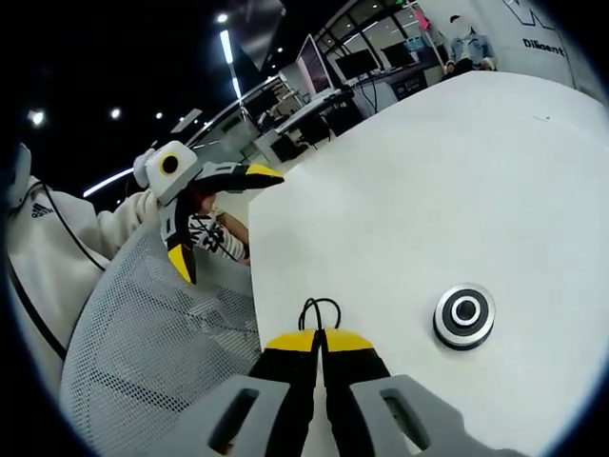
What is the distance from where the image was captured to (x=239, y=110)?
441.4 centimetres

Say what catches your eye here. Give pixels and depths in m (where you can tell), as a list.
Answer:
- wheel (464,314): 0.087 m
- held ring (322,310)
- mesh chair (151,353)

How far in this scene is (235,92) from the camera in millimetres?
4028

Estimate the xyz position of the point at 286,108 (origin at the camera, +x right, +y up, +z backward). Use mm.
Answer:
(-567, 2631, -3630)

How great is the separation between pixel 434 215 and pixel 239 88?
5622 millimetres

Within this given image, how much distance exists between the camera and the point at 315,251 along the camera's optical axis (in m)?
0.238

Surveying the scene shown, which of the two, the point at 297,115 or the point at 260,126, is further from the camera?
the point at 260,126

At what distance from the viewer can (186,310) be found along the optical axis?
0.191m

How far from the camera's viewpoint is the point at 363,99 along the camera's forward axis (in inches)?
69.65

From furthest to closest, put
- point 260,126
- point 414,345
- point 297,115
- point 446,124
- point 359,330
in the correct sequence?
point 260,126
point 297,115
point 446,124
point 359,330
point 414,345

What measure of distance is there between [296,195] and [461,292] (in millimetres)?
332

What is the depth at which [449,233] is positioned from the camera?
0.150 metres

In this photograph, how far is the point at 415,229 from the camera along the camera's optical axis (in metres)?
0.177

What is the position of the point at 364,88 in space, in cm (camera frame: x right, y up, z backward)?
(53.6, 152.3, -166.7)

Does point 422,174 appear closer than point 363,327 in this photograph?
No

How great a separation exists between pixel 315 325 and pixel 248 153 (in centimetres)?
559.0

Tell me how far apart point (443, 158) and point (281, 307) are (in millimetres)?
279

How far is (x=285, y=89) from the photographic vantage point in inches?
169.96
